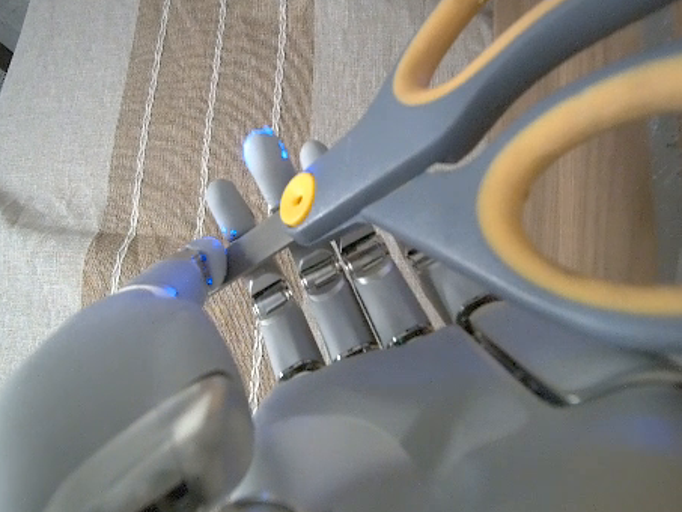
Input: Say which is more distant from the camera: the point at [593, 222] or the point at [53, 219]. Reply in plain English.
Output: I'd go with the point at [53, 219].
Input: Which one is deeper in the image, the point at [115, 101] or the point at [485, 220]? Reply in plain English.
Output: The point at [115, 101] is more distant.
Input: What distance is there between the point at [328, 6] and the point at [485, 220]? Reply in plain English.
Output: The distance is about 59.4 cm.
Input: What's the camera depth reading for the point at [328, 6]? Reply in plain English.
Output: Approximately 53.8 cm.
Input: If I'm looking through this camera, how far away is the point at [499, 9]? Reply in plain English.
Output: Roughly 48.4 cm from the viewpoint.
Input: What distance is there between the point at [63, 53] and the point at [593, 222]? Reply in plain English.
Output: Estimated: 79.8 cm.
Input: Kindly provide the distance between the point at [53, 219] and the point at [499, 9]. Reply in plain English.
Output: Around 71.0 cm, point to point.
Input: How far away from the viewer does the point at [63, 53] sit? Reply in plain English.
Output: The camera is 56.4 cm from the point at [63, 53].
